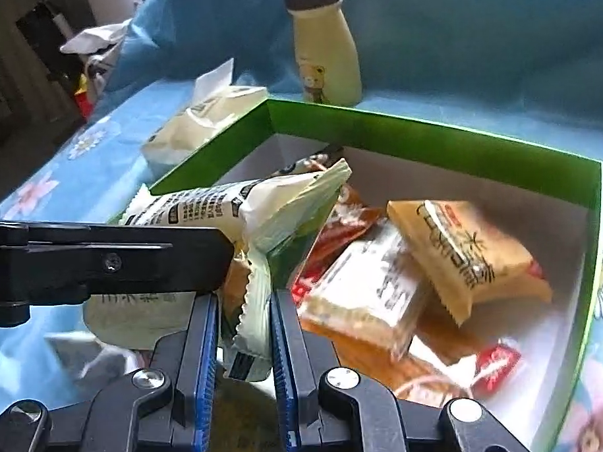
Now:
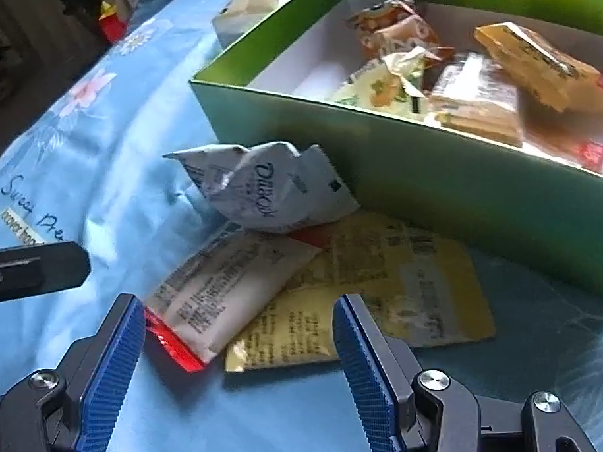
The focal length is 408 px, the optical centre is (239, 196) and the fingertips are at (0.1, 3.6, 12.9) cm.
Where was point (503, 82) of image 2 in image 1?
[406, 272]
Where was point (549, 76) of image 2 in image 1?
[453, 280]
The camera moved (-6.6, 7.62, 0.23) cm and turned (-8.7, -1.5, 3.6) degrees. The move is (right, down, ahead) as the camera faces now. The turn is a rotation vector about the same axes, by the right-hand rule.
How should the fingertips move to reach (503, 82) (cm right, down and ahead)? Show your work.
In image 1: (406, 272)
Lens distortion: too large to triangulate
Estimated depth: about 20.9 cm
Right of the camera: about 16.5 cm
Down from the camera: about -7.2 cm
Offset = (right, down, depth) - fingertips = (16.5, -7.2, 20.9) - (0.1, 3.6, 12.9) = (16.4, -10.8, 8.0) cm
Between the fingers? no
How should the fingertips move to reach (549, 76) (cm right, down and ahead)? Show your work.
In image 1: (453, 280)
Lens distortion: too large to triangulate
Estimated depth: about 17.7 cm
Right of the camera: about 17.8 cm
Down from the camera: about -6.9 cm
Offset = (right, down, depth) - fingertips = (17.8, -6.9, 17.7) - (0.1, 3.6, 12.9) = (17.7, -10.5, 4.8) cm
Between the fingers? no
